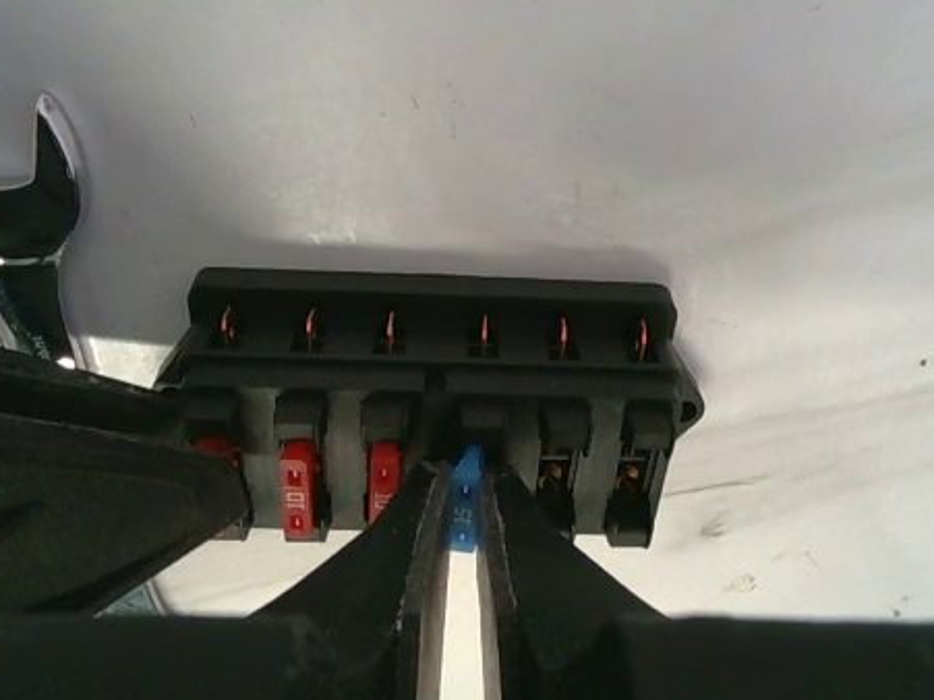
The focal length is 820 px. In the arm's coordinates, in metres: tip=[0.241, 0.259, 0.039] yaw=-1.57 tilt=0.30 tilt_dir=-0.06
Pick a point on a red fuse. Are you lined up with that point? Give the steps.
Red fuse: at (299, 460)
Spot straight below the gripper: (447, 480)
Offset right in the picture ≈ -0.026 m
Offset up in the picture ≈ 0.007 m
Picture right, in the arm's axes = (cos(yaw), sin(yaw)) = (cos(-1.57), sin(-1.57)) = (0.001, -1.000)
Picture up, in the arm's axes = (-sin(yaw), cos(yaw)) = (1.000, 0.001)
Move = offset right × picture right + offset up × picture up = -0.026 × (0.001, -1.000) + 0.007 × (1.000, 0.001) = (0.007, 0.026) m
Target = tip + move = (0.241, 0.259) + (0.007, 0.026) = (0.248, 0.285) m
Length of the move = √(0.007² + 0.026²) = 0.027 m
Lined up (within 0.02 m)? 0.027 ≥ 0.02, so no
